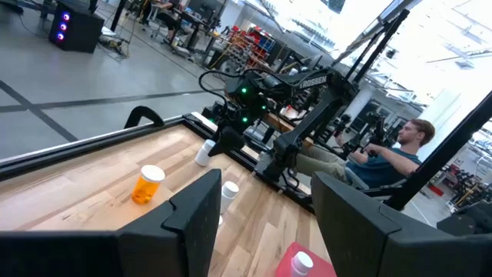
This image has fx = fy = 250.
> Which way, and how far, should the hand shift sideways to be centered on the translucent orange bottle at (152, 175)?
7.4 inches left.
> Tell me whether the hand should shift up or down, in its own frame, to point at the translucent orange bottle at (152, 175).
Down.
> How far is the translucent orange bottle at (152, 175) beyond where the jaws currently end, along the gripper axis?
~12.5 inches.
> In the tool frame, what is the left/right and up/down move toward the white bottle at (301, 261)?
3.6 inches right and 12.7 inches down.
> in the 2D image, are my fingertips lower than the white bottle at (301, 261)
No.
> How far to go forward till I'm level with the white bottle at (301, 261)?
~10.6 inches.
